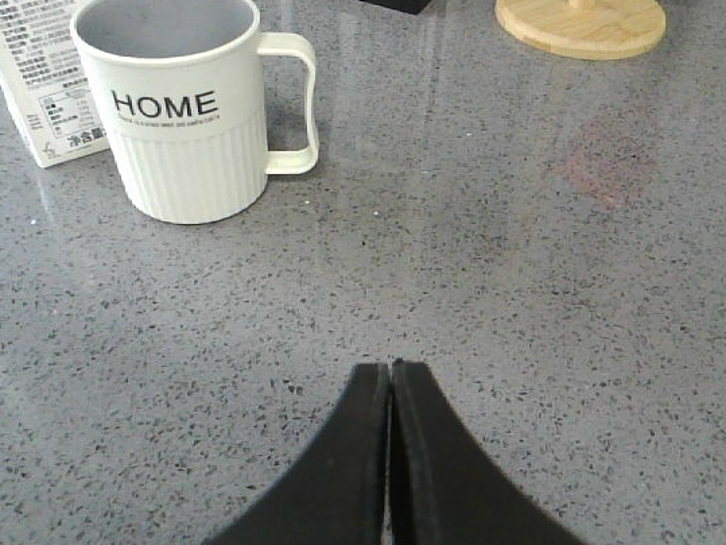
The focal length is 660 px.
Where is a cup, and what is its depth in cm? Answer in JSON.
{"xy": [198, 34], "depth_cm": 34.9}
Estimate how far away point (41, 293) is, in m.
0.310
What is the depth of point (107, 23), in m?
0.322
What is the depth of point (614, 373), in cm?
29.4
